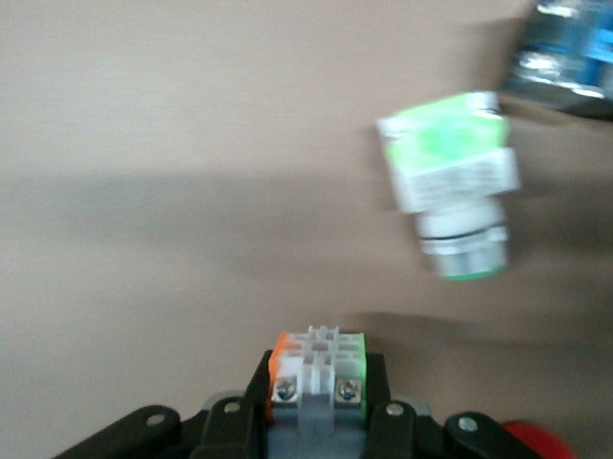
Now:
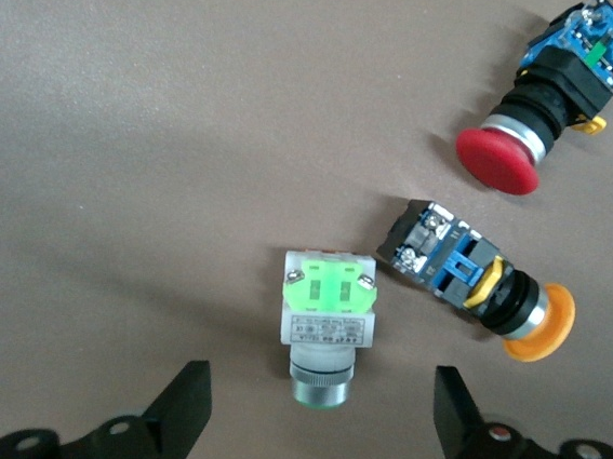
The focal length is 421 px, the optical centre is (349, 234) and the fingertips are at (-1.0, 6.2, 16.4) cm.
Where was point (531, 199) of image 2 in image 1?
out of view
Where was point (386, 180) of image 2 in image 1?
[480, 4]
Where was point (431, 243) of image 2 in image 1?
[563, 32]
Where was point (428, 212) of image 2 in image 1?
[548, 0]
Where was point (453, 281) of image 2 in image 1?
[609, 70]
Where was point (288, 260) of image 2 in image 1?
[382, 124]
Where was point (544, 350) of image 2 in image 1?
out of view
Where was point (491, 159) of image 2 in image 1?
out of view
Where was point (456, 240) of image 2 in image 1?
[597, 13]
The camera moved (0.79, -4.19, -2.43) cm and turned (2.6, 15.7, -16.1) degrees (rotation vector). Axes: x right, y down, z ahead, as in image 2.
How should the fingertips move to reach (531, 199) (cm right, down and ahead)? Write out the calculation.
In image 1: out of view, so can't triangulate
Estimated depth ≈ 19.8 cm
Right of the camera = (x − centre x) × depth / focal length = (531 − 349) × 19.8 / 421 = 8.6 cm
Down from the camera = (y − centre y) × depth / focal length = (199 − 234) × 19.8 / 421 = -1.6 cm
From the fingertips = (right, down, depth) − fingertips = (8.6, -1.6, 19.8) − (-1.0, 6.2, 16.4) = (9.6, -7.8, 3.4) cm
Between the fingers? no
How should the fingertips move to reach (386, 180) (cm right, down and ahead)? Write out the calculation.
In image 1: (480, 4)
Lens distortion: small
Corrected for the turn = (480, 4) rotated by (-2.6, -15.7, 16.1) degrees = (411, 67)
Disparity in y = 67 − 180 = -113 px
Pixels from centre = 67 − 234 = -167 px
Depth = (focal length × move down − pixels from centre × move ahead) / disparity = (421 × (-4.19) − (-167) × (-2.43)) / (-113) = (-1763.99 − 405.81) / (-113) = -2169.8 / (-113) = 19.2 cm
Right of the camera = (x − centre x) × depth / focal length = (386 − 349) × 19.2 / 421 = 1.7 cm
Down from the camera = (y − centre y) × depth / focal length = (180 − 234) × 19.2 / 421 = -2.5 cm
From the fingertips = (right, down, depth) − fingertips = (1.7, -2.5, 19.2) − (-1.0, 6.2, 16.4) = (2.7, -8.7, 2.8) cm
Between the fingers? no
